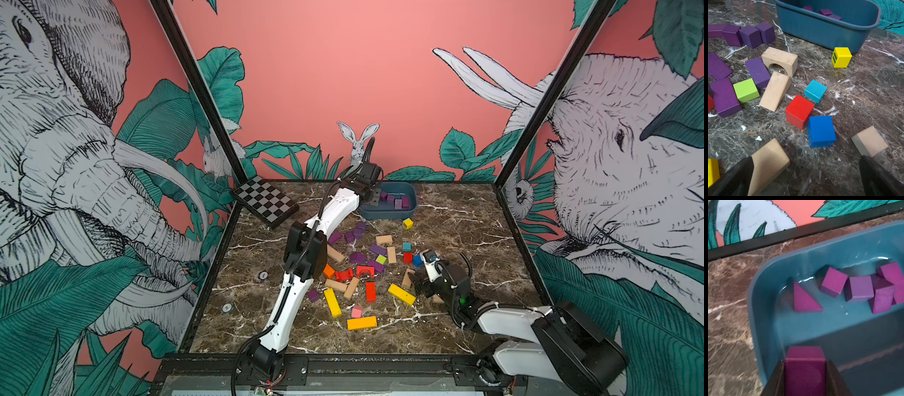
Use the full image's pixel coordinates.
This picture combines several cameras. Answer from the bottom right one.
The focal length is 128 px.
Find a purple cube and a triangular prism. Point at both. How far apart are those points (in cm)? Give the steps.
Purple cube: at (804, 375), depth ≈ 8.3 cm
Triangular prism: at (804, 300), depth ≈ 17.5 cm
Difference across the image ≈ 4.2 cm
Depth difference = 17.5 - 8.3 = 9.2 cm
Distance = √(difference across the image² + depth difference²) = √(4.2² + 9.2²) = 10.1 cm
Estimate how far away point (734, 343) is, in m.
0.19
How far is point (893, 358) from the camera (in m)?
0.17
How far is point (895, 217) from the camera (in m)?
0.24
